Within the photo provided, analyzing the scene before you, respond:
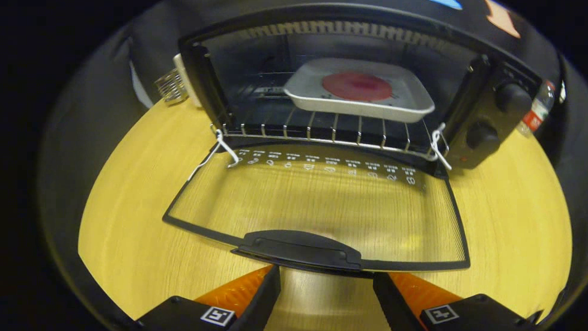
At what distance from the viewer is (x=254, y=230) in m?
0.16

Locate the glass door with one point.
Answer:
(325, 208)

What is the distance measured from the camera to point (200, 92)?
166 mm

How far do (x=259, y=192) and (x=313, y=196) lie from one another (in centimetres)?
5.3

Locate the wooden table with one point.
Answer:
(121, 208)

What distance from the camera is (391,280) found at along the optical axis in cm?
9.2

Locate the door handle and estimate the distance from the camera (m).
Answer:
(300, 249), 0.121 m

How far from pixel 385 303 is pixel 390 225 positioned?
84 millimetres

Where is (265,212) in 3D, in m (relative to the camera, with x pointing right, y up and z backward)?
(-0.027, -0.049, -0.172)

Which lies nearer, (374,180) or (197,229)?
(197,229)

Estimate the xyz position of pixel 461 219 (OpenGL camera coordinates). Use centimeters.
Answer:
(17.6, -6.1, -14.0)

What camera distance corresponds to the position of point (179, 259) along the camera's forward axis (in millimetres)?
149

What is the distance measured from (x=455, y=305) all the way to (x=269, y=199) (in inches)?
6.82

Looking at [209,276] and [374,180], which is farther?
[374,180]

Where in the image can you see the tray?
(415, 104)

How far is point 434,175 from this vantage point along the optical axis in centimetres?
14.8

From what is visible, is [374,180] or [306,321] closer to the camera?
[306,321]

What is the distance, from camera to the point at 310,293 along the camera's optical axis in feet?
0.40

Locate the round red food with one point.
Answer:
(357, 85)

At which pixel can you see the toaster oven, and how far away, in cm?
(484,119), 10.5 cm

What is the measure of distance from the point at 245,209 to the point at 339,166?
0.11 meters

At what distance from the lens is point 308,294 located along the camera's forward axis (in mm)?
122

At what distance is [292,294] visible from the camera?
0.12 metres
